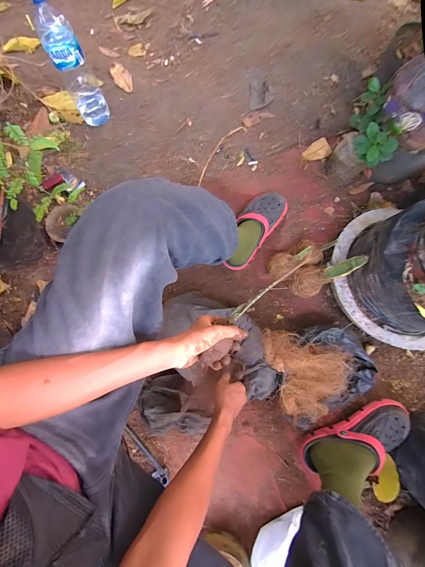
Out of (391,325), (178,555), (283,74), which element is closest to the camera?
(178,555)

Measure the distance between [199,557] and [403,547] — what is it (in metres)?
0.472

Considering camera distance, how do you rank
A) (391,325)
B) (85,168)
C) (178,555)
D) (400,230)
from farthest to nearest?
(85,168)
(391,325)
(400,230)
(178,555)

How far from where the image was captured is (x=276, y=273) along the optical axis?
0.734 metres

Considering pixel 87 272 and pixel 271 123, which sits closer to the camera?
pixel 87 272

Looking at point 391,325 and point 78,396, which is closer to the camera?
point 78,396

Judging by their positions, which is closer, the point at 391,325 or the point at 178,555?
the point at 178,555

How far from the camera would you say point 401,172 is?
78.1 centimetres

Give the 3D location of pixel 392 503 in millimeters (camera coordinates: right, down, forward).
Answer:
(420, 514, 630)

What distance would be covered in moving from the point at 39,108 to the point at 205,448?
1.060 meters

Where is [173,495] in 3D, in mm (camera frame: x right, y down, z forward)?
(-53, 292, 371)

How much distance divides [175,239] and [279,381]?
0.421 m

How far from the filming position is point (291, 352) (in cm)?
60.8

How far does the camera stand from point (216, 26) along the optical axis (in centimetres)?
96.6

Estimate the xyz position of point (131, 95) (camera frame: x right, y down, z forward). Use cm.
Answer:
(-26.8, -61.9, 88.9)

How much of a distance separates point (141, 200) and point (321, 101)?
0.904 m

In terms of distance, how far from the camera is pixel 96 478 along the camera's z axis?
368 mm

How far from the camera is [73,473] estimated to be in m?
0.360

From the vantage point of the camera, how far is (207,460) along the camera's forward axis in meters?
0.416

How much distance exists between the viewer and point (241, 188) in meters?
0.848

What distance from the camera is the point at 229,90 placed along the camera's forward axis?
3.018 feet

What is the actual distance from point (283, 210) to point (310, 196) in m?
0.129

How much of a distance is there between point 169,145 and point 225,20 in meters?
0.542
